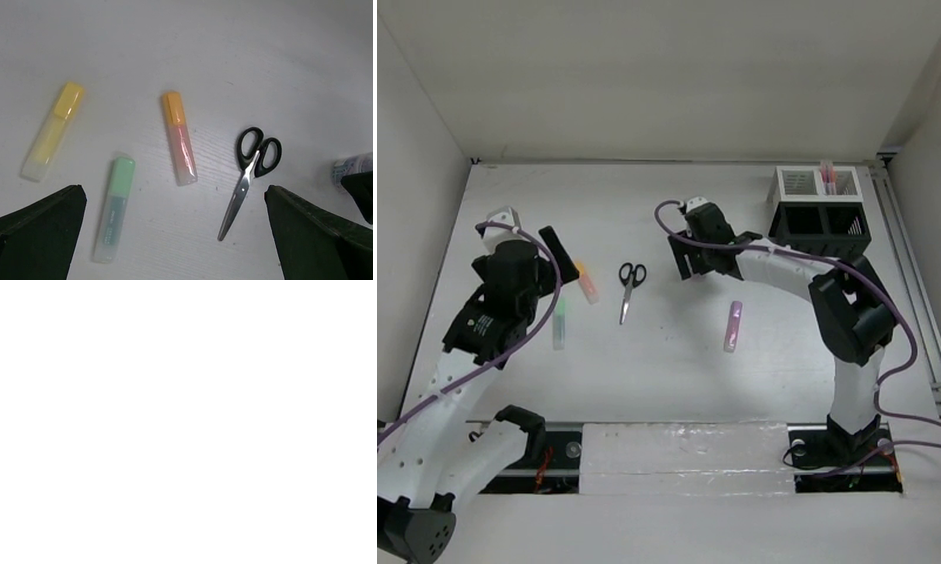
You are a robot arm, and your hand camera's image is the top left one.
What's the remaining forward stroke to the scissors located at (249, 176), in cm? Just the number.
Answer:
15.3
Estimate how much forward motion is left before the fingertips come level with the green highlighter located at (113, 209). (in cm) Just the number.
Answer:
8.8
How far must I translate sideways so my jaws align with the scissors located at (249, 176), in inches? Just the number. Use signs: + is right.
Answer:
3.5
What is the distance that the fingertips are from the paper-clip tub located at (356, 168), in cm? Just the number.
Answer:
34.6
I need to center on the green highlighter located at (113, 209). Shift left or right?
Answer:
left
